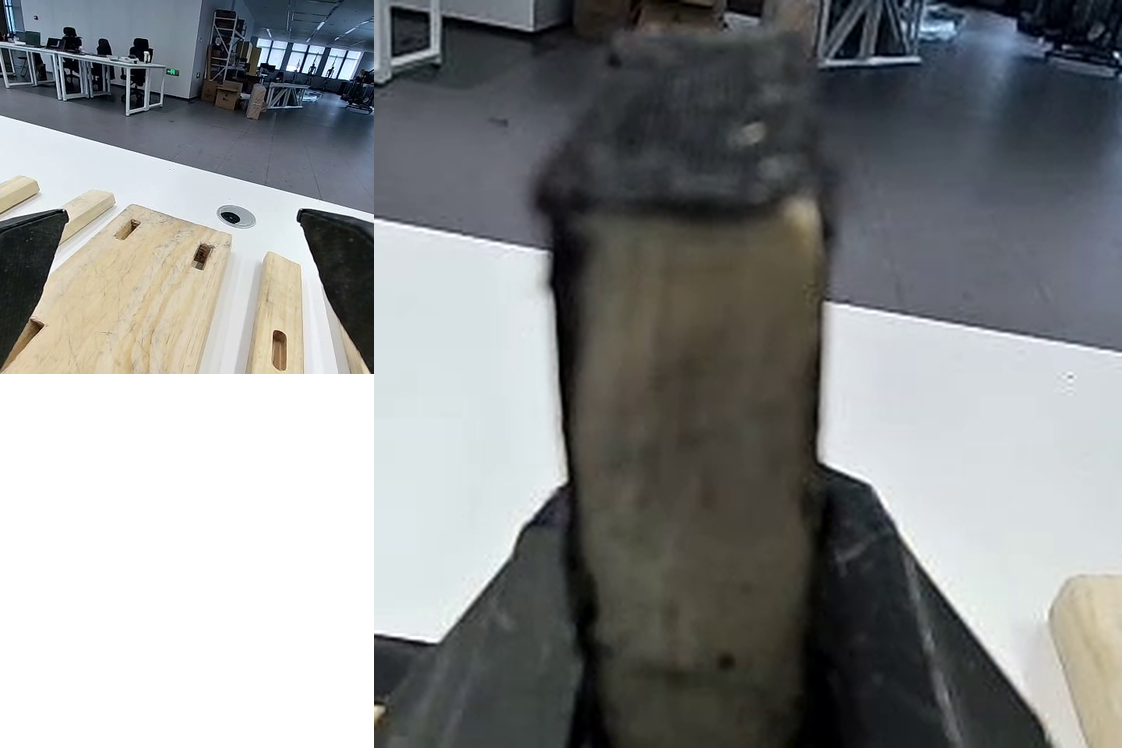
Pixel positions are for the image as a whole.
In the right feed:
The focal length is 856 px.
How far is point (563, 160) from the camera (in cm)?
4.9
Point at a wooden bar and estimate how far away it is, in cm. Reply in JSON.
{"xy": [688, 328], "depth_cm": 4.9}
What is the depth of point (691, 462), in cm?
5.3
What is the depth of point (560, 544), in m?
0.07
